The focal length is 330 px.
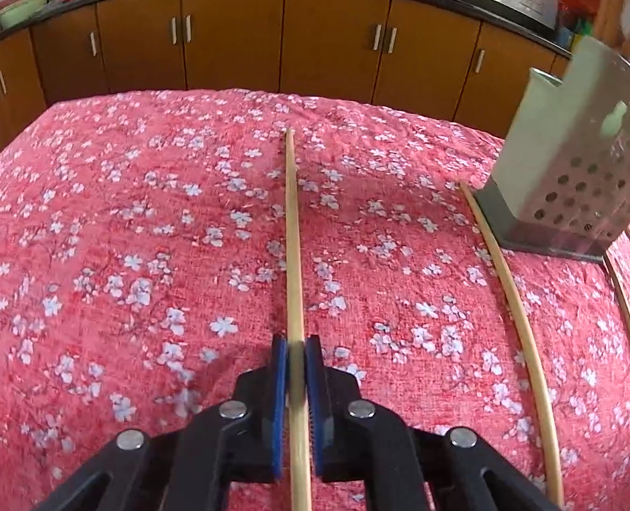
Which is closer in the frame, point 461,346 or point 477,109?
point 461,346

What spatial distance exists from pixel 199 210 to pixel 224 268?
4.5cm

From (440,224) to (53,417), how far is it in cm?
22.9

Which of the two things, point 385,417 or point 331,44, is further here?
point 331,44

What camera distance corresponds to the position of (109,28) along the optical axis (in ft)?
2.924

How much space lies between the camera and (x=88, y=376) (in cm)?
10.7

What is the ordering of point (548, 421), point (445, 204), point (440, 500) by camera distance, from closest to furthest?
point (440, 500)
point (548, 421)
point (445, 204)

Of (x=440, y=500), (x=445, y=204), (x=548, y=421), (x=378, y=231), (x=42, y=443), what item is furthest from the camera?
(x=445, y=204)

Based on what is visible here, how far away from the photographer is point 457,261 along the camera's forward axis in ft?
0.576

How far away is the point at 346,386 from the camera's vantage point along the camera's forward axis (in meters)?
0.090

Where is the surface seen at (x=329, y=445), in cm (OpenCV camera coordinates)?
(0.4, 4.5, 6.9)

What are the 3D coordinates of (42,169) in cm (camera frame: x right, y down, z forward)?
(-21.5, -7.2, 19.0)

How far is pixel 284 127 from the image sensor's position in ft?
0.812

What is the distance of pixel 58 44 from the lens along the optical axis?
0.875m

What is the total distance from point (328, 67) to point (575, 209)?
1.202m

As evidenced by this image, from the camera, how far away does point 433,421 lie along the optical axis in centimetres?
11.6

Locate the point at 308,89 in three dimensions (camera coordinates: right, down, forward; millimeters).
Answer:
(-18, -669, 1209)

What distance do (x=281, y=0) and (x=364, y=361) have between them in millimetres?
1246

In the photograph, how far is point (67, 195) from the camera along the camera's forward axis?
175mm

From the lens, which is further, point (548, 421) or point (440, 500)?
point (548, 421)

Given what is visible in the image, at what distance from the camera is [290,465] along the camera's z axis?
0.099 meters

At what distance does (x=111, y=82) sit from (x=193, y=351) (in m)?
1.491

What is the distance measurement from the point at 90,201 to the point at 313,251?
14.5 cm
